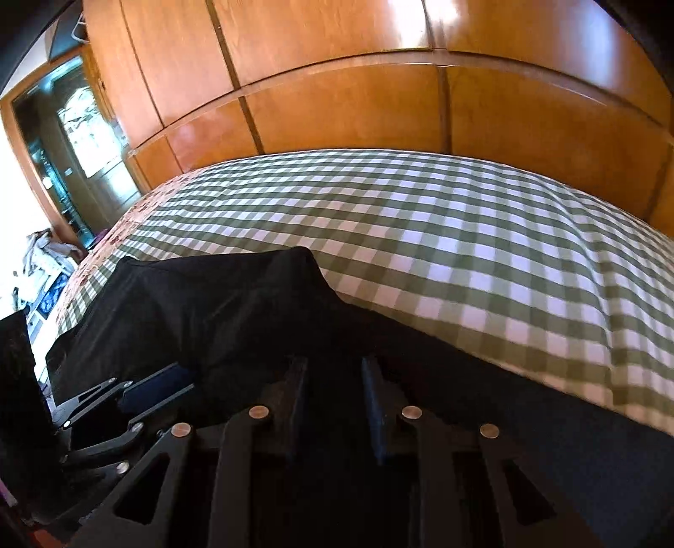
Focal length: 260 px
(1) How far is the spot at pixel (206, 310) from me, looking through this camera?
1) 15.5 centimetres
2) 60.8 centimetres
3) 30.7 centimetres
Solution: 1)
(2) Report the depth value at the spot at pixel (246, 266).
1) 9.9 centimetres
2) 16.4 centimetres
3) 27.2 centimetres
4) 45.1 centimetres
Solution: 2)
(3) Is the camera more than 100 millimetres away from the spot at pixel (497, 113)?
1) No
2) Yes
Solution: 2)
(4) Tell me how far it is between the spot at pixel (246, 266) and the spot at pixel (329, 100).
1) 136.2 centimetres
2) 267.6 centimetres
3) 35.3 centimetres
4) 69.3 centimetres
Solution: 3)
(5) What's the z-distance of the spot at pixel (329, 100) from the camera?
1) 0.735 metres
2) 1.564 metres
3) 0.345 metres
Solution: 3)
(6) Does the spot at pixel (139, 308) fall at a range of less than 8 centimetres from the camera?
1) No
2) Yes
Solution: 1)
